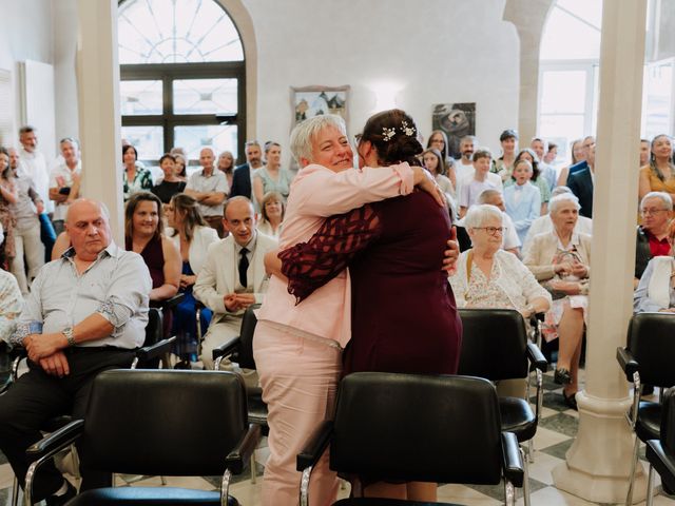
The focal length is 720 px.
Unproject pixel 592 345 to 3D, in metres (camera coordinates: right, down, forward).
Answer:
(1.13, 0.41, 3.21)

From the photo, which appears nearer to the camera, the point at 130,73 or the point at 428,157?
the point at 428,157

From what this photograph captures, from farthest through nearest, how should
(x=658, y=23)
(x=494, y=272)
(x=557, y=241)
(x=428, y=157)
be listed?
(x=658, y=23) > (x=428, y=157) > (x=557, y=241) > (x=494, y=272)

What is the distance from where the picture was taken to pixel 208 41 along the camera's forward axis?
10727 millimetres

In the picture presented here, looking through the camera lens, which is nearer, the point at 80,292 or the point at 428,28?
the point at 80,292

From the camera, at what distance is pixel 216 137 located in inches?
428

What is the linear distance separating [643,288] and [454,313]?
2.54 m

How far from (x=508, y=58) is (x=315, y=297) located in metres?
8.35

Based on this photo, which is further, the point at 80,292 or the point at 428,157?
the point at 428,157

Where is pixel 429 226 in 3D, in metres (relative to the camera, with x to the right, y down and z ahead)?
(0.25, -0.07, 1.97)

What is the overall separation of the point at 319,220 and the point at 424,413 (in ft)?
2.03

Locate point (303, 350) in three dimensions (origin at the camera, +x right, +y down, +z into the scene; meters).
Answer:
(-0.10, 0.28, 2.06)

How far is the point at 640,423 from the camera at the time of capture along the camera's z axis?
280 centimetres

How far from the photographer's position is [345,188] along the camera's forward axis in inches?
75.1

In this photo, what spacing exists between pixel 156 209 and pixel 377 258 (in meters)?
2.40

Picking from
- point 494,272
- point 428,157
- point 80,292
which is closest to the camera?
point 80,292

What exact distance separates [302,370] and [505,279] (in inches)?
79.6

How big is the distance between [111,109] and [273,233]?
183 cm

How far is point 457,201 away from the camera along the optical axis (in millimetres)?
6824

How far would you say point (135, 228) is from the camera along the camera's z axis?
4.09 m

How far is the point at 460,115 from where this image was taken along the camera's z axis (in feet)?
31.9

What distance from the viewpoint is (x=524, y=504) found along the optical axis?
2.69 meters

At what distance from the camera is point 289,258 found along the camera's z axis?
2.00 meters
